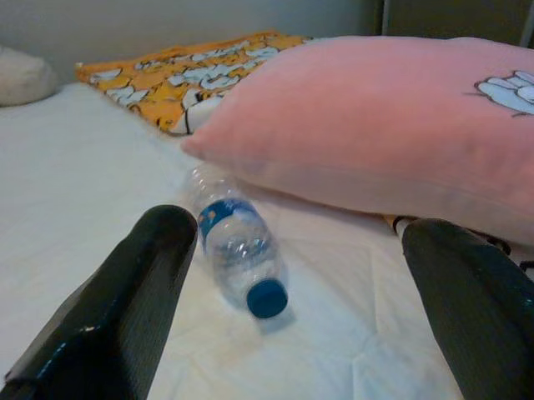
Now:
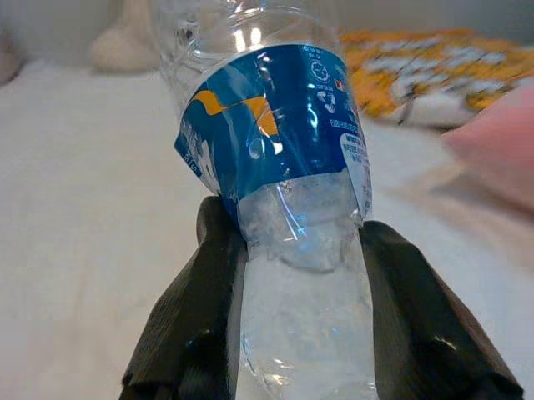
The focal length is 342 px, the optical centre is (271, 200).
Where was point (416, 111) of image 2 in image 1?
[193, 120]
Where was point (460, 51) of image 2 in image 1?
[257, 52]
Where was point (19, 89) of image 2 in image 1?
out of view
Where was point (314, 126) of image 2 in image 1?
moved
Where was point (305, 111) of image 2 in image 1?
moved
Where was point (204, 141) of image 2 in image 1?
moved
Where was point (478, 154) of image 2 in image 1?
[205, 154]
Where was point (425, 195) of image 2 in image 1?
[188, 200]
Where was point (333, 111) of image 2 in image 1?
moved
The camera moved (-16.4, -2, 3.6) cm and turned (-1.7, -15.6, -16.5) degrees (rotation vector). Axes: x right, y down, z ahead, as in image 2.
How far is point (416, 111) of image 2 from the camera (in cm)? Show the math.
Match in image 1: (193, 120)
Lens distortion: small
Corrected for the turn = (193, 120) rotated by (1.7, 15.6, 16.5) degrees = (313, 105)
Shift in x = 313 - 416 = -103 px
Pixels from centre = 313 - 271 = 42 px
Depth = (focal length * move right - pixels from centre * move ahead) / shift = (342 * (-16.4) - 42 * 3.6) / (-103) = (-5608.8 - 151.2) / (-103) = -5760 / (-103) = 55.9 cm
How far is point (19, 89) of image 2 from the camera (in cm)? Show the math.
Match in image 1: out of view, so can't triangulate
Depth: about 82.4 cm
